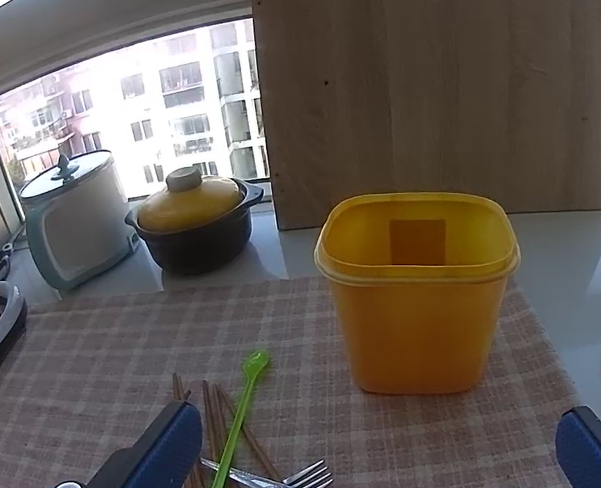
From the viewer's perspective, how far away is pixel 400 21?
0.495 m

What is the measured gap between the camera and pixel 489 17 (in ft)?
1.565

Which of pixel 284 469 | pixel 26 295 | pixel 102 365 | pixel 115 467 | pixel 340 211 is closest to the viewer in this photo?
pixel 115 467

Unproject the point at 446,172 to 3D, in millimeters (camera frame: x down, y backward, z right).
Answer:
(-103, -575, 202)

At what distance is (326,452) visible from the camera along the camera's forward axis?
31.0cm

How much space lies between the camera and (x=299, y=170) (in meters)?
0.593

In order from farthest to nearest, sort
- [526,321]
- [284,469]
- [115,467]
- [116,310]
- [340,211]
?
[116,310] > [526,321] > [340,211] > [284,469] > [115,467]

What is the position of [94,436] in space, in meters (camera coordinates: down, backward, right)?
(0.177, -0.350, -0.208)

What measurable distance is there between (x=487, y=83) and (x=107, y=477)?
59.3cm

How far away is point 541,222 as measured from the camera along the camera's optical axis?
1.829 feet

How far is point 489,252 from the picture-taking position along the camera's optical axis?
0.329m

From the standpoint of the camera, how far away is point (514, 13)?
1.537 ft

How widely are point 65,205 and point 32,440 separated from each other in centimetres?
31.3

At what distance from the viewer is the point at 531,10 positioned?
1.517 feet

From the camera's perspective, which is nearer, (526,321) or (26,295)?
(526,321)

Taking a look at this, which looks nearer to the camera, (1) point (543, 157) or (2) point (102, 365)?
(2) point (102, 365)

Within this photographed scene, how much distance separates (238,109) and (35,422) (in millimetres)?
546

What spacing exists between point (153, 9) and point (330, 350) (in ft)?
1.736

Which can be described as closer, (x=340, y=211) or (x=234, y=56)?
(x=340, y=211)

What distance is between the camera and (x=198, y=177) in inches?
21.70

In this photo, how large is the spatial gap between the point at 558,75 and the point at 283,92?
15.29 inches

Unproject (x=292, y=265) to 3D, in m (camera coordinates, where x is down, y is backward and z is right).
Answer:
(0.028, -0.550, -0.011)

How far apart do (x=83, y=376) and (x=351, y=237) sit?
1.088ft
